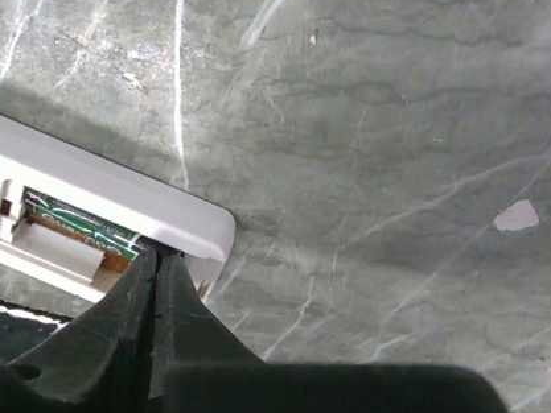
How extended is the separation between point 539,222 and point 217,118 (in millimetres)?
85

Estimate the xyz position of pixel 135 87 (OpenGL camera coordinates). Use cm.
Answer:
(-3.7, 3.1, -14.5)

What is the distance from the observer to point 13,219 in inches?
5.70

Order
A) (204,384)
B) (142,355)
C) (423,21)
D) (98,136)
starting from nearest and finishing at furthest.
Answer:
1. (204,384)
2. (142,355)
3. (423,21)
4. (98,136)

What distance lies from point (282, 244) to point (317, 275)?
0.047 feet

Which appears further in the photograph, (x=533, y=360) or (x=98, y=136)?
(x=533, y=360)

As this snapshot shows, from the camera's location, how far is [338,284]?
6.74 inches

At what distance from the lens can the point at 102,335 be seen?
0.285 feet

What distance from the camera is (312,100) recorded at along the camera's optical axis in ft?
0.471

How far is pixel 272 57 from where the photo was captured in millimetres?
139

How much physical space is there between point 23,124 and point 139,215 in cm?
4.6

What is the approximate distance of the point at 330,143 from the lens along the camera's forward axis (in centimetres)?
14.9

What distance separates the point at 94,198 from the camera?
0.138 m

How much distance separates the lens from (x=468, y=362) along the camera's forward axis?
182 millimetres

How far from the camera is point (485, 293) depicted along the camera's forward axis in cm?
16.9

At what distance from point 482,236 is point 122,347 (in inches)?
4.26

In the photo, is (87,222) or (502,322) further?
(502,322)

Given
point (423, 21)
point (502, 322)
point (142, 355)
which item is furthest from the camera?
point (502, 322)

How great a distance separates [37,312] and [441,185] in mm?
135

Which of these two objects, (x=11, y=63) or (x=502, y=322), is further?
(x=502, y=322)

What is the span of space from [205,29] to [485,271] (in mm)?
98

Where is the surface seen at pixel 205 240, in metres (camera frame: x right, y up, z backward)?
(-0.018, -0.009, -0.145)

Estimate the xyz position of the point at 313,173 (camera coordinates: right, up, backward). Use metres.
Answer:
(0.009, 0.009, -0.154)
